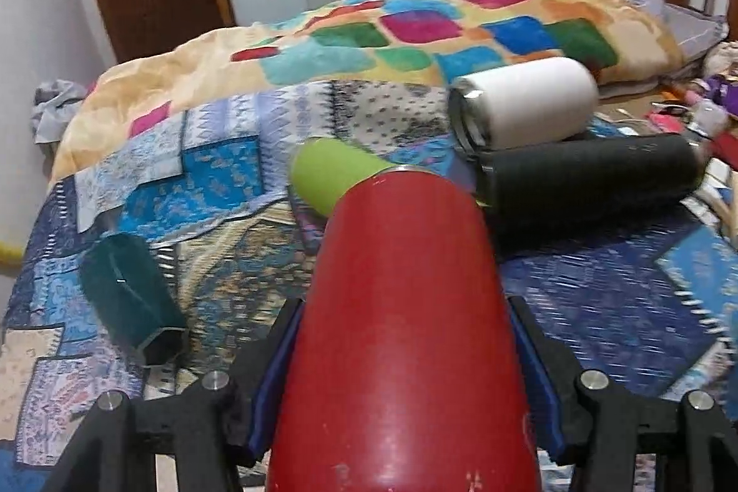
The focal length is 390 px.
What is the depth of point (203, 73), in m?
0.587
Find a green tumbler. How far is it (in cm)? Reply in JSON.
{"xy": [324, 169], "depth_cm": 28.6}
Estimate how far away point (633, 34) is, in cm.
79.0
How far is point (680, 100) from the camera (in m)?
0.781
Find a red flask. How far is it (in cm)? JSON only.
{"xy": [404, 437], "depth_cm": 6.1}
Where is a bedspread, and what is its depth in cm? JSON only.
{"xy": [431, 28], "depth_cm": 75.5}
